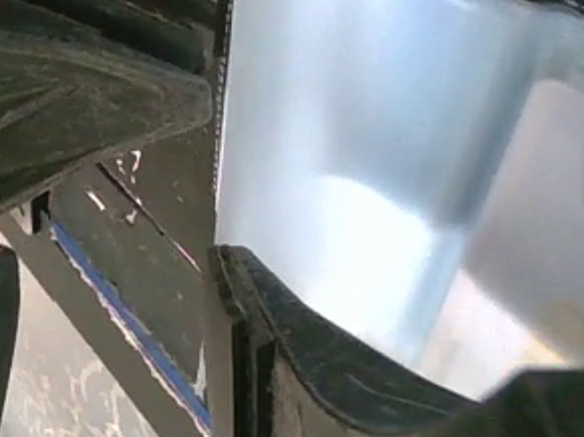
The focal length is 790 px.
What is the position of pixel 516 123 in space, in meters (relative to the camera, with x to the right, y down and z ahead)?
(0.036, -0.016, 0.135)

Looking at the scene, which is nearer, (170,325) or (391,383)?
(391,383)

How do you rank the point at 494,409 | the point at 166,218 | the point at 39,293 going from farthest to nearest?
the point at 39,293
the point at 166,218
the point at 494,409

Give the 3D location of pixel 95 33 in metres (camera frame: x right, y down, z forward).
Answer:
(-0.039, -0.037, 0.151)

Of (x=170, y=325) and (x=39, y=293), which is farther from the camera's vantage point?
(x=39, y=293)

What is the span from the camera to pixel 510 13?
129mm

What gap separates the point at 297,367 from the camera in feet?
0.29

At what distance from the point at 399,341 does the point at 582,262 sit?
0.182 ft

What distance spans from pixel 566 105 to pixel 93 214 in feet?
0.75

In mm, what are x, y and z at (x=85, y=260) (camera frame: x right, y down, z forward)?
(-91, 19, 343)

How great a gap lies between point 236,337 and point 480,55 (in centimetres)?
6.3

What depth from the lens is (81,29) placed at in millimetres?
148

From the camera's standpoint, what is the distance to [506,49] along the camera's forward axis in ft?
0.43

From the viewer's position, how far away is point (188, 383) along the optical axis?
0.32 meters

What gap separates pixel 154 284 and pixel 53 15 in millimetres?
170

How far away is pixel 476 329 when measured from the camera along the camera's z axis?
162 millimetres

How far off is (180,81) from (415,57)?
49 mm

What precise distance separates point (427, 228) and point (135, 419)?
256 mm

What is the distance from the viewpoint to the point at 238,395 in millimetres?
116

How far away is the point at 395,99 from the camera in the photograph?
0.15 metres

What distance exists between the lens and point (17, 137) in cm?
16.0

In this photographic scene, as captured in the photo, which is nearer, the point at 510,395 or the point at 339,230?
the point at 510,395

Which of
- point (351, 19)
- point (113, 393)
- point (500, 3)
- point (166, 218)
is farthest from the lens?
point (113, 393)
